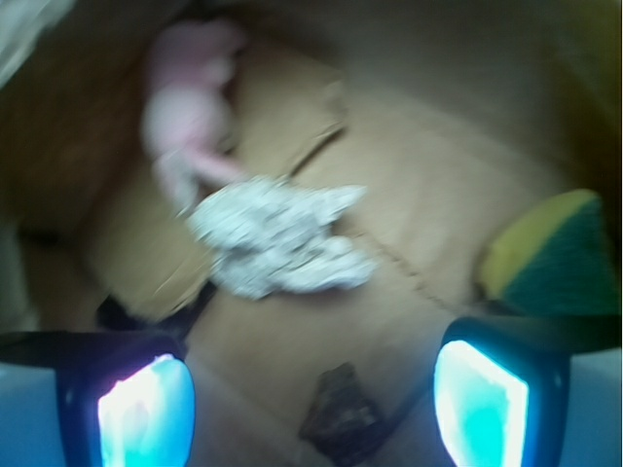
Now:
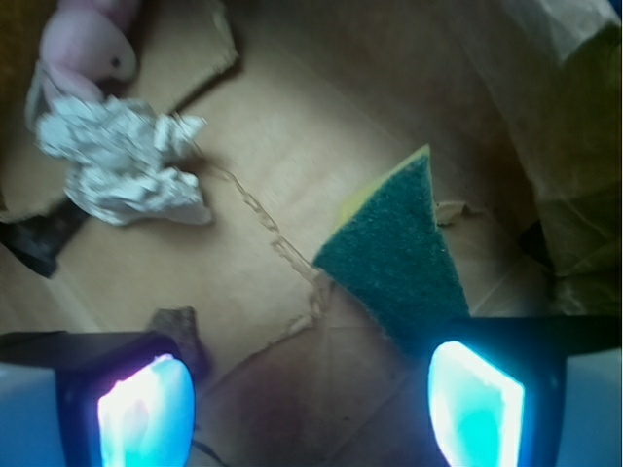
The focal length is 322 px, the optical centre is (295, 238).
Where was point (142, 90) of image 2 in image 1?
[248, 158]
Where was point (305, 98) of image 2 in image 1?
[414, 148]
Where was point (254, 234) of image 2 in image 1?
[396, 282]
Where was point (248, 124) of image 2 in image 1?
[366, 179]
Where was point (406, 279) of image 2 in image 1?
[583, 301]
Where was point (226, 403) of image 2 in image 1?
[401, 447]
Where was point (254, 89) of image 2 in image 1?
[364, 146]
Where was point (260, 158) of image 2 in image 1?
[385, 209]
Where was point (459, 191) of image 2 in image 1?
hidden
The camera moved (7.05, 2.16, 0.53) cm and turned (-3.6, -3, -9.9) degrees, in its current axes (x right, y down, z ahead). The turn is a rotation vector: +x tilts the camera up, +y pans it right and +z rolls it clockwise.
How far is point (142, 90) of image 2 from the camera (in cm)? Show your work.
In image 1: (248, 158)
Lens distortion: small
Without the rotation = (248, 158) rotated by (3.6, 3, 9.9) degrees = (281, 131)
Parallax in x = 281 - 142 = 139 px
Pixels from centre = 281 - 295 = -14 px
Depth = (focal length · move right - pixels from centre · move ahead) / parallax = (322 · 7.05 - (-14) · 0.53) / 139 = (2270.1 - (-7.42)) / 139 = 2277.52 / 139 = 16.4 cm
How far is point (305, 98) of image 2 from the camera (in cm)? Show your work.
In image 1: (414, 148)
Lens distortion: small
Without the rotation = (414, 148) rotated by (3.6, 3, 9.9) degrees = (452, 148)
Parallax in x = 452 - 305 = 147 px
Pixels from centre = 452 - 295 = 157 px
Depth = (focal length · move right - pixels from centre · move ahead) / parallax = (322 · 7.05 - 157 · 0.53) / 147 = (2270.1 - 83.21) / 147 = 2186.89 / 147 = 14.9 cm
